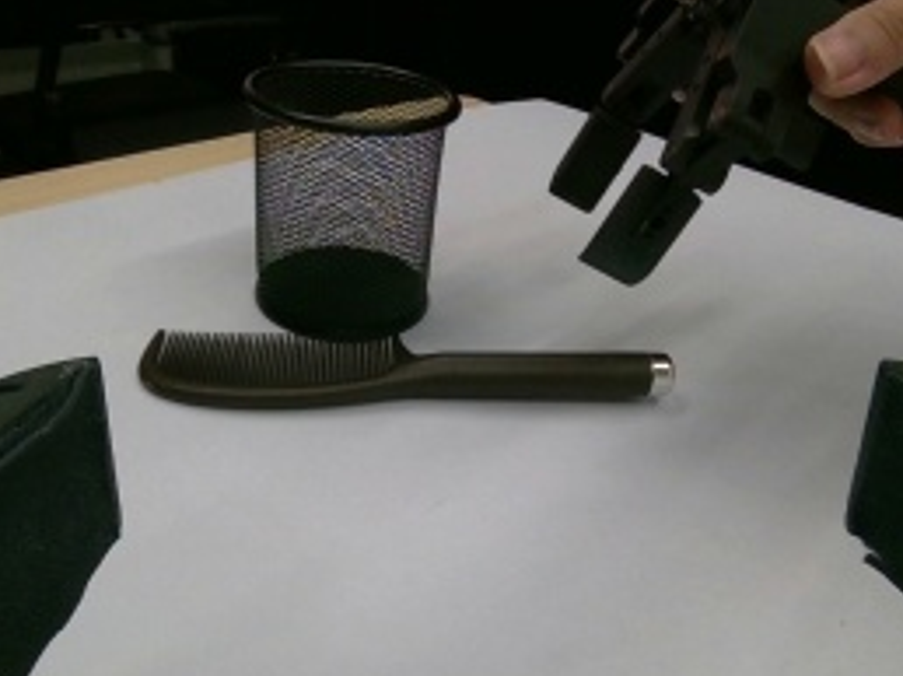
1. For a 10cm opening, is the cup narrow enough? Return a boolean.
True
2. How long do you think the cup is? No need to be exact. Tell me briefly.
It comes to about 13cm.
